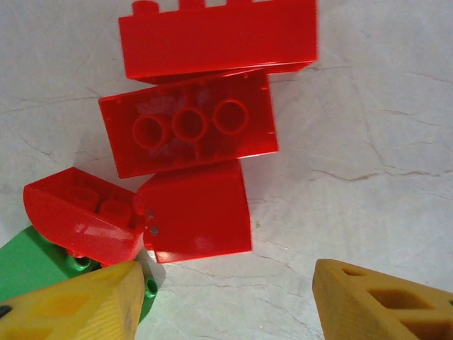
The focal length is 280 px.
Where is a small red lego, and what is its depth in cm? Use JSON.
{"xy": [194, 209], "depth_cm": 10.2}
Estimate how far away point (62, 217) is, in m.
0.107
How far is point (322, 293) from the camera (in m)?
0.086
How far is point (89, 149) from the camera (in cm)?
13.2
